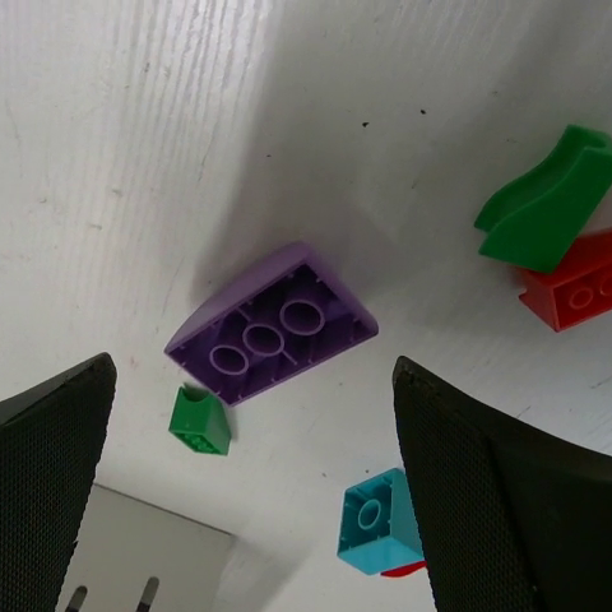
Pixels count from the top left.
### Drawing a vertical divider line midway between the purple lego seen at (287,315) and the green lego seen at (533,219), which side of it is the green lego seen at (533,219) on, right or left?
right

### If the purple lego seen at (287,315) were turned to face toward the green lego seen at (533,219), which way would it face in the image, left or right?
right

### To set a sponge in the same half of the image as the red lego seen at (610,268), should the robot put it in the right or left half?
right

